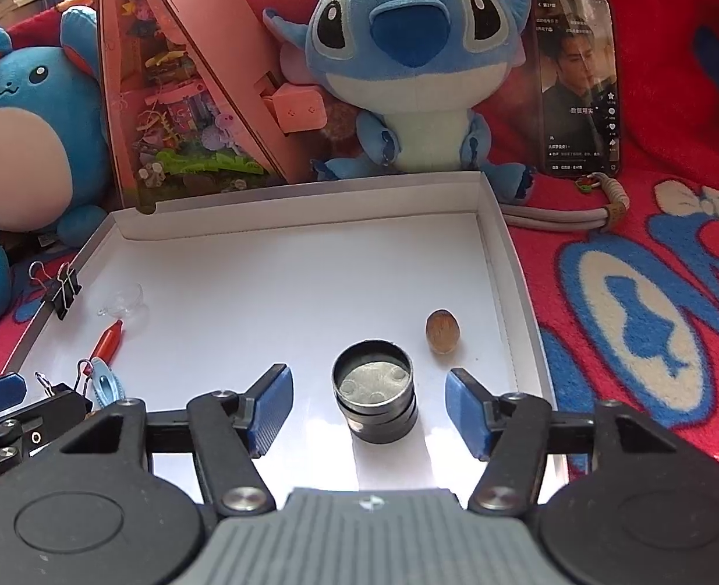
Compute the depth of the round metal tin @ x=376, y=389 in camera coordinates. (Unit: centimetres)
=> 17.3 cm
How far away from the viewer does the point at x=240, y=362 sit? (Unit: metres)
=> 0.231 m
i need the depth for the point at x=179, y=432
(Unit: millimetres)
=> 85 mm
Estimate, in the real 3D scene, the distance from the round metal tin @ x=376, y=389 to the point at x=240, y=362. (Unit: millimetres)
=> 92 mm
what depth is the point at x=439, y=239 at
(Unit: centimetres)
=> 28.0 cm
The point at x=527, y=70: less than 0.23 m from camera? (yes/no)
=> no
